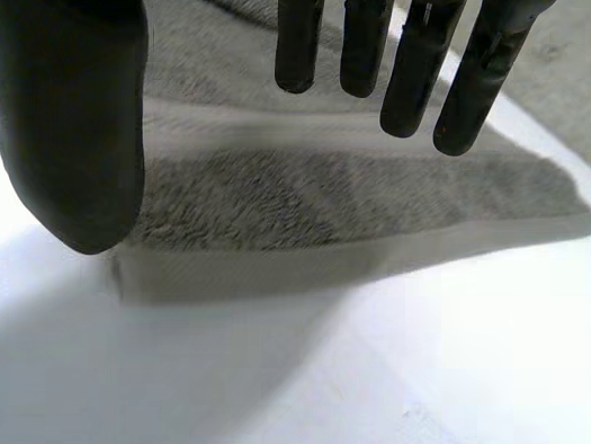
Between the spot at pixel (69, 344) and the spot at pixel (313, 294), the one more in the foreground is the spot at pixel (69, 344).
Between the spot at pixel (573, 159) and the spot at pixel (133, 303), the one more in the foreground is the spot at pixel (133, 303).
Between the spot at pixel (484, 402) and the spot at pixel (39, 234), the one more in the foreground is the spot at pixel (39, 234).
The range from the camera to the spot at pixel (1, 211) is 5.0 inches.
